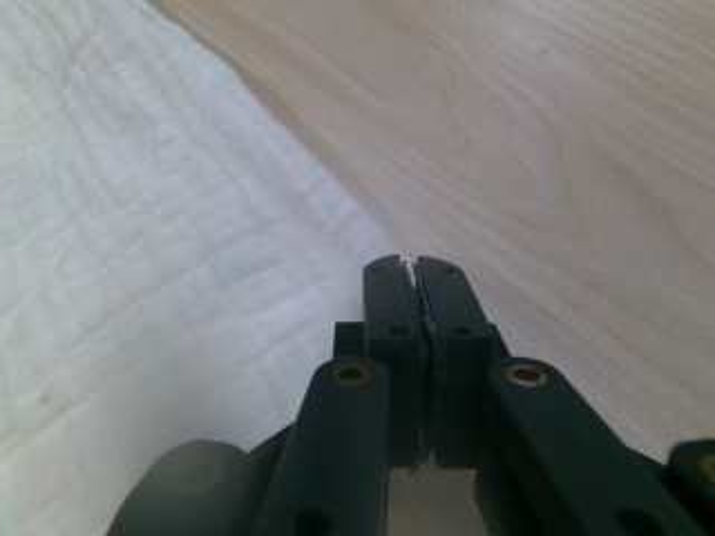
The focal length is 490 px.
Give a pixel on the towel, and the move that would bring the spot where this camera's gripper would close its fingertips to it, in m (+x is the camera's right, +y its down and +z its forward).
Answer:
(94,278), offset (-0.083, -0.004, 0.023)

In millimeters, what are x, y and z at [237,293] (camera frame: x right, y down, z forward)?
(-26, 6, 105)

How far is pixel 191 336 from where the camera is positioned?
0.341 ft

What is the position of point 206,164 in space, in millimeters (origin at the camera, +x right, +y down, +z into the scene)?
(-46, -31, 148)

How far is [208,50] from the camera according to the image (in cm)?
17.3

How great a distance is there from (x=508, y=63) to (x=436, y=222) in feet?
0.203

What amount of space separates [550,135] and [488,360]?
86 millimetres

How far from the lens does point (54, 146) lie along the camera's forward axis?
6.37 inches

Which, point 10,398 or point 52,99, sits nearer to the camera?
point 10,398

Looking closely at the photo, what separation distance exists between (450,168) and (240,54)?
8.9 cm

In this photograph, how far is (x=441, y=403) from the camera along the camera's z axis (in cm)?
7.4

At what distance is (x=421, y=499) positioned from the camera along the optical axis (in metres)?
0.080

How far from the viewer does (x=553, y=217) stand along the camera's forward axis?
122 millimetres

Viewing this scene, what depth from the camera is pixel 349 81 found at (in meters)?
0.155

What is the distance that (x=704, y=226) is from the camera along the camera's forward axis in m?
0.115

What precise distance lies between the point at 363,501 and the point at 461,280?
0.169 ft

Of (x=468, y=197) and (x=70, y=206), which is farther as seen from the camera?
(x=70, y=206)

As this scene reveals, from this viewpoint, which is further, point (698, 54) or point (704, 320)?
point (698, 54)
